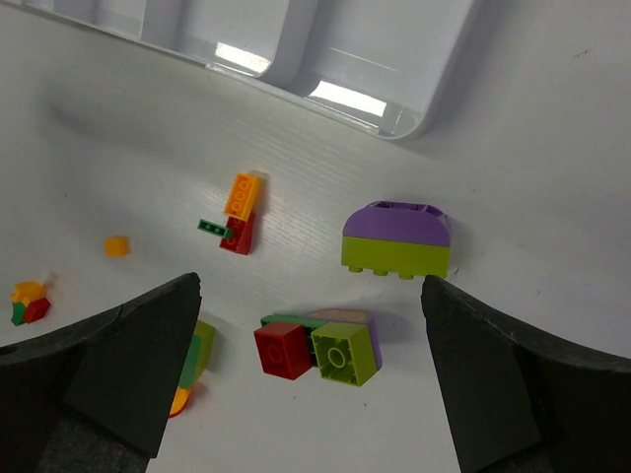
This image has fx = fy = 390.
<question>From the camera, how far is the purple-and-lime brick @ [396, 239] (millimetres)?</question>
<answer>228</answer>
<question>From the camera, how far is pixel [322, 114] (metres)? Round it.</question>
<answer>0.26</answer>
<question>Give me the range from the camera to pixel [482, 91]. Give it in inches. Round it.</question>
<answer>9</answer>
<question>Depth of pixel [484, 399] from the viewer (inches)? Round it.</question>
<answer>4</answer>
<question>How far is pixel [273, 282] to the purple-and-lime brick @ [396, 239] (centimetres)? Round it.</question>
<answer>11</answer>
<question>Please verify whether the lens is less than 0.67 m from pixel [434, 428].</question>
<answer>yes</answer>
